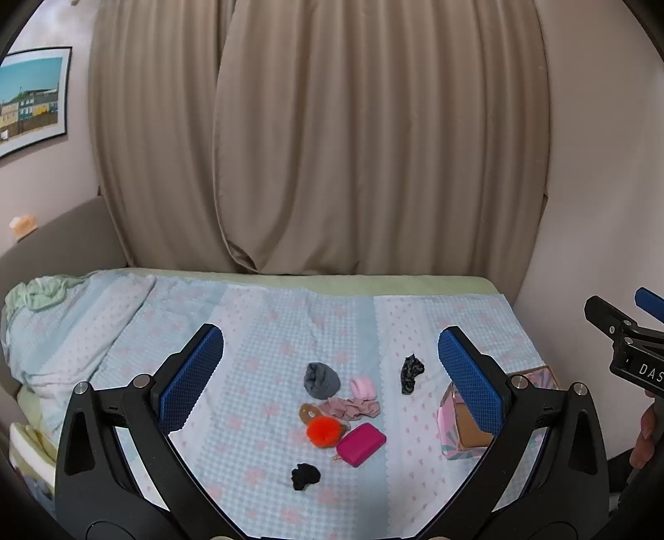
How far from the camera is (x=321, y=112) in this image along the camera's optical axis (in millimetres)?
798

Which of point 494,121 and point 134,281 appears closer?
point 494,121

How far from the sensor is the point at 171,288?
38.95 inches

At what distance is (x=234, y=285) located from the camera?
103.3 cm

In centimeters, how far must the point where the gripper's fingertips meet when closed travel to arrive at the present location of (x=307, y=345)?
70.7

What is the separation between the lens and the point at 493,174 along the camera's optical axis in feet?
2.79

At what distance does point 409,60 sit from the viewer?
688 mm

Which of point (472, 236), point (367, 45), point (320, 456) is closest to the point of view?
point (320, 456)

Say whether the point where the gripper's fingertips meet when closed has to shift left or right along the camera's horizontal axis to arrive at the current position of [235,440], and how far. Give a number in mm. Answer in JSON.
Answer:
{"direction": "left", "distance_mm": 242}

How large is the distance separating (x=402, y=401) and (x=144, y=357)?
0.86m

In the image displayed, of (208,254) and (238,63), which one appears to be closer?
(238,63)

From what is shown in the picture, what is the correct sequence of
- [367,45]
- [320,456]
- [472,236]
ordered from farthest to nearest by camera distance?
1. [472,236]
2. [367,45]
3. [320,456]

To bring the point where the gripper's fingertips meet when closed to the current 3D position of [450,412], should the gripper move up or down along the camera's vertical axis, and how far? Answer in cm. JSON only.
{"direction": "down", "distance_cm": 32.2}

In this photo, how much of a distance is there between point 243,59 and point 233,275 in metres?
0.90

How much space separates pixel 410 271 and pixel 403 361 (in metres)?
0.45

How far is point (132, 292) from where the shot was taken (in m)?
0.92

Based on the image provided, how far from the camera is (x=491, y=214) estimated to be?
91.6 cm

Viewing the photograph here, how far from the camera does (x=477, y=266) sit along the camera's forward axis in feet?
3.42

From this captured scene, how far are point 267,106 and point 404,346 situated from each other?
3.159 feet

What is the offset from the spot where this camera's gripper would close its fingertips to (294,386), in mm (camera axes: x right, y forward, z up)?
(-106, 525, -324)

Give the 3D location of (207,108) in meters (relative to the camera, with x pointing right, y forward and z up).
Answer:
(-0.485, 0.782, 0.594)

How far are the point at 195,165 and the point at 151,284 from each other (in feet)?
1.96

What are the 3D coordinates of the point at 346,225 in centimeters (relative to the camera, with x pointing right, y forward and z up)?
(5.8, 98.3, 13.4)

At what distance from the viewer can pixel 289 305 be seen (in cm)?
94.6

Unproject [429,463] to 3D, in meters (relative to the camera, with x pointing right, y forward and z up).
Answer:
(0.238, 0.436, -0.493)

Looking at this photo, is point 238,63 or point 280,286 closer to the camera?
point 238,63

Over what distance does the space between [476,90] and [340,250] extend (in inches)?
34.00
